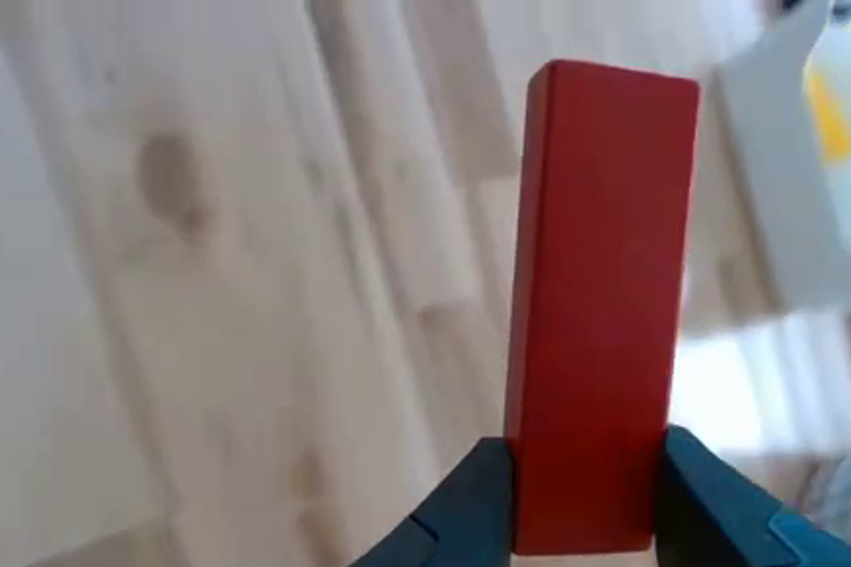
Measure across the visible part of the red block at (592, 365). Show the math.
Real size ≈ 7.4 cm
Edges: (579, 552), (615, 69)
Size in pixels = sqrt((615 - 579)^2 + (552 - 69)^2) = 484 px
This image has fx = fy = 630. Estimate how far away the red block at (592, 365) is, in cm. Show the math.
Depth = focal length * real size / size in pixels = 630 * 7.4 / 484 = 9.6 cm
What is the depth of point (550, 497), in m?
0.099
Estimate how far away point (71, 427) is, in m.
0.178
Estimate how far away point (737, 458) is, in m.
0.381
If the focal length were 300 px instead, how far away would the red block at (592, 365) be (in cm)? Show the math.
Depth = focal length * real size / size in pixels = 300 * 7.4 / 484 = 4.6 cm
